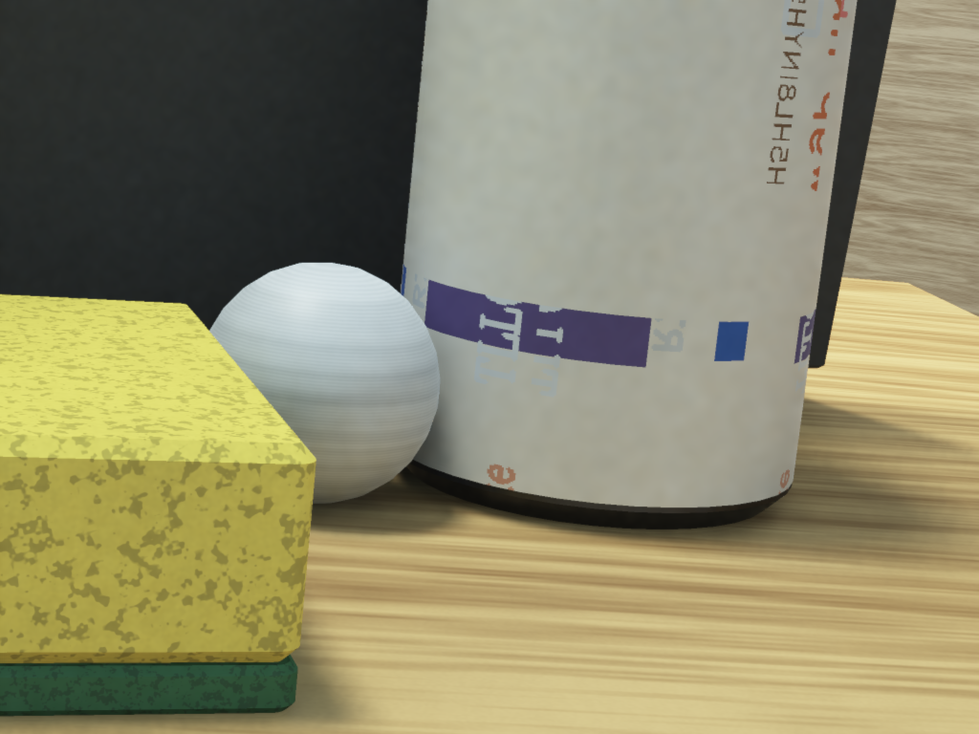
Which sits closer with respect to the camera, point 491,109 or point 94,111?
point 491,109

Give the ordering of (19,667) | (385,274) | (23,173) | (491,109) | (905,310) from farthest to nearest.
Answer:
(905,310) > (385,274) > (23,173) > (491,109) > (19,667)

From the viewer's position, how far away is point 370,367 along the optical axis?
31.6cm

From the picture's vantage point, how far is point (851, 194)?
45.3 cm

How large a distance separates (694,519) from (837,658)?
2.37 inches

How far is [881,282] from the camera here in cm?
69.9

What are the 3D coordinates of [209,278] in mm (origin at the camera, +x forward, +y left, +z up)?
(382, 53, 17)

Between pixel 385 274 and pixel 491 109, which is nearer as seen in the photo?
pixel 491 109

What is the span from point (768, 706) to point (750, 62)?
0.112 metres

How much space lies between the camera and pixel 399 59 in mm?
388

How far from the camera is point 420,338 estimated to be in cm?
32.6

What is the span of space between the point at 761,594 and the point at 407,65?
136mm

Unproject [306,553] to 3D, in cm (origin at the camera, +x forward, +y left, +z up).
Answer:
(23.7, 2.2, -2.2)

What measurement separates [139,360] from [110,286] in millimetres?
104

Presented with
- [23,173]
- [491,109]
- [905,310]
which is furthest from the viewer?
[905,310]

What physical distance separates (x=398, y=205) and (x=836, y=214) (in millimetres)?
111

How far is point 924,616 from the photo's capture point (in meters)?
0.306

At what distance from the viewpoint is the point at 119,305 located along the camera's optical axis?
0.312 metres

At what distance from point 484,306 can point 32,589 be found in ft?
0.403

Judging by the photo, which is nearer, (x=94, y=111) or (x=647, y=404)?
(x=647, y=404)

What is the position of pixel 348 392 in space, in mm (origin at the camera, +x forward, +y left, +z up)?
(314, 22, -4)

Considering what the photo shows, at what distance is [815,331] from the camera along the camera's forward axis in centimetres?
46.0

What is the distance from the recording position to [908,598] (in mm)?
315
